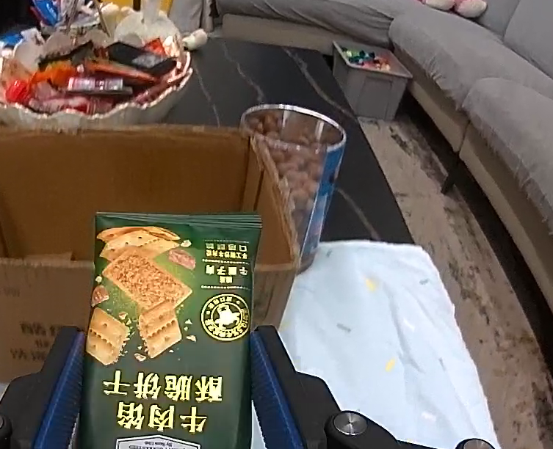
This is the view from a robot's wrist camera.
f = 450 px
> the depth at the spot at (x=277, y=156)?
About 0.369 metres from the camera.
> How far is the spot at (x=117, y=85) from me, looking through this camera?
The depth is 0.473 metres.
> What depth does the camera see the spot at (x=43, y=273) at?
Its depth is about 0.215 metres.
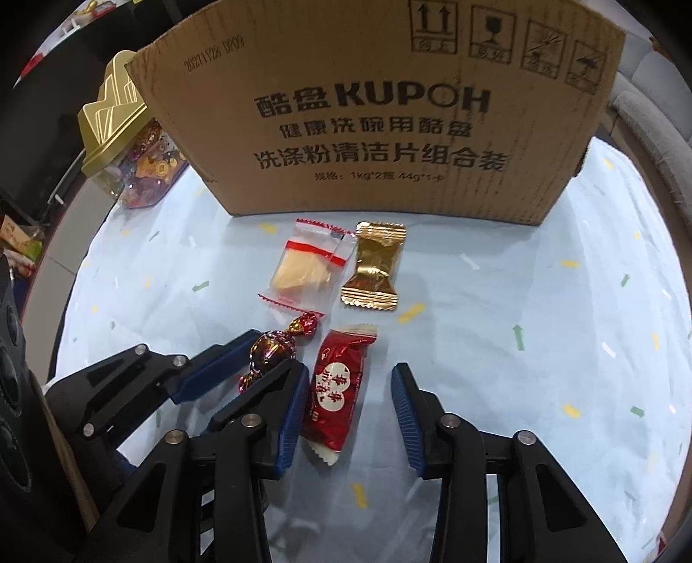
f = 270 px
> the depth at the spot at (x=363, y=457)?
About 0.114 metres from the camera.
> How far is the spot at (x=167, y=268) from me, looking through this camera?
The depth is 0.185 metres.
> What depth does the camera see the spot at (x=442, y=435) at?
Its depth is about 0.070 metres.
